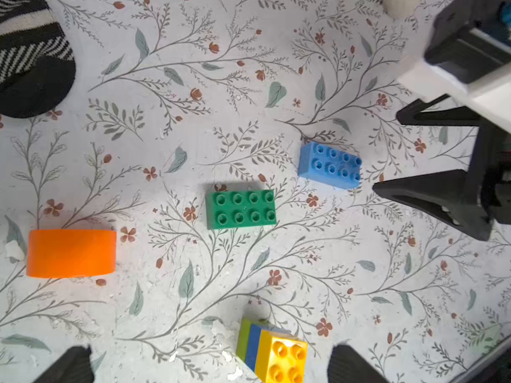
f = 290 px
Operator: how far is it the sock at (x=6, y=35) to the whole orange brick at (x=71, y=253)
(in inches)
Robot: roughly 6.7 inches
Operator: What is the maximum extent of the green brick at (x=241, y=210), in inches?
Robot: roughly 2.5 inches
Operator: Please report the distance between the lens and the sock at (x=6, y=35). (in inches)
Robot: roughly 8.8 inches
